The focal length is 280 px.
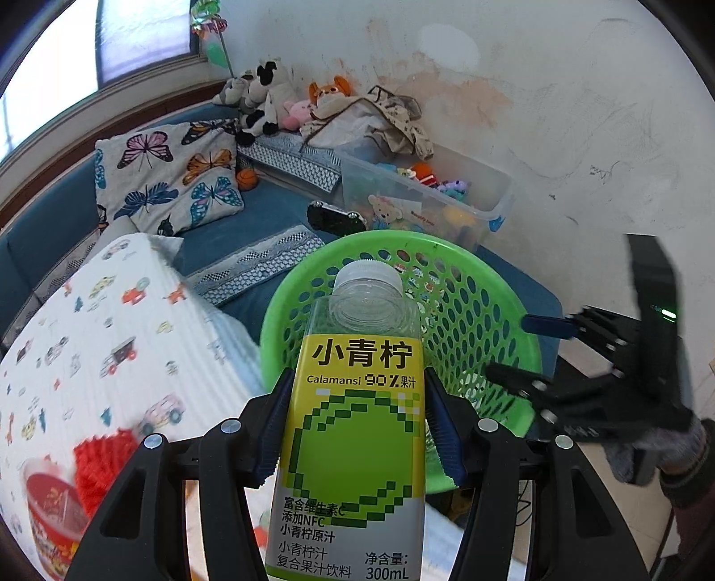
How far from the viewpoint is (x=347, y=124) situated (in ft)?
2.422

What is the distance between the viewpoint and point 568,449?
0.181 feet

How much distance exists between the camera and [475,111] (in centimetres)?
58.0

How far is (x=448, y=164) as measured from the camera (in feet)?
2.382

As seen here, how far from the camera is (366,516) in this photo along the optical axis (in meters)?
0.068

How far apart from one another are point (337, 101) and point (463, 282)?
0.787m

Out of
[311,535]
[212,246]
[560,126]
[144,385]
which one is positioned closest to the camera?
[311,535]

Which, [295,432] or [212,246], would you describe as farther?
[212,246]

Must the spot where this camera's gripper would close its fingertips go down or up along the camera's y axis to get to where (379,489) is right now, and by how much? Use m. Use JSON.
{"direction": "down", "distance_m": 0.024}

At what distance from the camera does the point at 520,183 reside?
2.067ft

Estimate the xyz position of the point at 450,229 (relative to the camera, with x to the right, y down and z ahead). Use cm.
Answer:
(20.9, -16.9, 57.8)

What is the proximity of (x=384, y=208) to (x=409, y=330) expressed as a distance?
604 mm

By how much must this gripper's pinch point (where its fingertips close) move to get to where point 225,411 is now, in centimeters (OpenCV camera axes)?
(-10.1, 4.8, 5.3)

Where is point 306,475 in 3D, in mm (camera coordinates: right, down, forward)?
(-16, 56, 76)

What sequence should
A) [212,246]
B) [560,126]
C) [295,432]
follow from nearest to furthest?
[295,432], [560,126], [212,246]

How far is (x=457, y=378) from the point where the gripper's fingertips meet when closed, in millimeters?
290

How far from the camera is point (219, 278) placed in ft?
2.192

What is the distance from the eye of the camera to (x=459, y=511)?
1.167 feet

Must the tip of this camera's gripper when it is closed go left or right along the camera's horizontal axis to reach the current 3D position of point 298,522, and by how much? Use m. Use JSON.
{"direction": "left", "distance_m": 0.019}

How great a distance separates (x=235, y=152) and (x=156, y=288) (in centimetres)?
93.1

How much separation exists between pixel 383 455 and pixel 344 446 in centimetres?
1.3

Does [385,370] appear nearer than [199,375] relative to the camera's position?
Yes

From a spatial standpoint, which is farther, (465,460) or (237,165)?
(237,165)

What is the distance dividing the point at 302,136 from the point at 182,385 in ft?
2.895

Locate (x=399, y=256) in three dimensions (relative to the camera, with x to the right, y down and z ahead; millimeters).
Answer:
(51, -58, 330)

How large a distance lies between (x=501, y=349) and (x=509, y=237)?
62.0 cm

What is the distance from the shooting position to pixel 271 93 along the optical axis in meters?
0.790
